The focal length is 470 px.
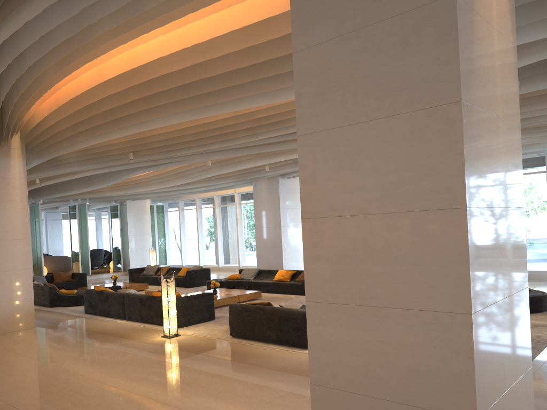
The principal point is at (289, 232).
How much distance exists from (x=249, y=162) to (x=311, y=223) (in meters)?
9.24

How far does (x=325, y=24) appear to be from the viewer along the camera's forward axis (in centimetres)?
336

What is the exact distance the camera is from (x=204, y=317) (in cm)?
944

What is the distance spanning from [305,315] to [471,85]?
463 centimetres

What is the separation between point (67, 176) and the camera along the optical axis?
1338 cm

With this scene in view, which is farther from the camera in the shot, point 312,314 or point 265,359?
point 265,359

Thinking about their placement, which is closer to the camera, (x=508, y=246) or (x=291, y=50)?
(x=508, y=246)

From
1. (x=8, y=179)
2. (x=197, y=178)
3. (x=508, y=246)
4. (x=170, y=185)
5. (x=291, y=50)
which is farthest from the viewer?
(x=170, y=185)

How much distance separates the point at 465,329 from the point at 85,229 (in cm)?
2103

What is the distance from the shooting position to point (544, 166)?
518 inches

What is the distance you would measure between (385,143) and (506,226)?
1.07 metres

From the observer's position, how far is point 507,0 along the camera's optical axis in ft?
11.7

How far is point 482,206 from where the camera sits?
117 inches

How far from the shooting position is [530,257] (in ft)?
44.2

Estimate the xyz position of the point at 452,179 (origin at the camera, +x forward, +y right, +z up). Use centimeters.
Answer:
(282, 97, 31)

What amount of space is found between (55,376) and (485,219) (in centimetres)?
585

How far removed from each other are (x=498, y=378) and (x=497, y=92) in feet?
6.35

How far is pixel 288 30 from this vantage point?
4.91m

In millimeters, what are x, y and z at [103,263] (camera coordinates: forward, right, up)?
(27391, -10756, -1832)

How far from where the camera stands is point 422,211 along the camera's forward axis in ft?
9.68

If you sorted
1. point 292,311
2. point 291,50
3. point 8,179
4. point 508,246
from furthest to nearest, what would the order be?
point 8,179
point 292,311
point 291,50
point 508,246

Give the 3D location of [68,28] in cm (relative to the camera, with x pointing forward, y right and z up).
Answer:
(434, -203, 187)

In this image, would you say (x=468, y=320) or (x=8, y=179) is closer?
(x=468, y=320)
